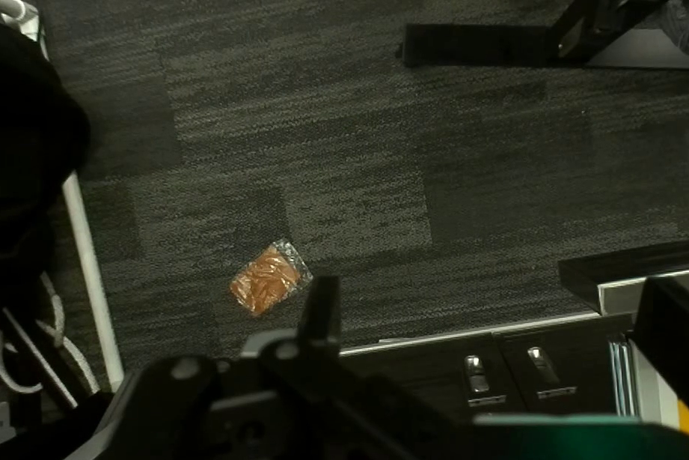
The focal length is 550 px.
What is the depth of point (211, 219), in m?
1.235
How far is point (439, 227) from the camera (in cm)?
119.7
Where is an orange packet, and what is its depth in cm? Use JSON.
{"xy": [266, 280], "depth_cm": 124.6}
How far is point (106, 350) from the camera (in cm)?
129.0
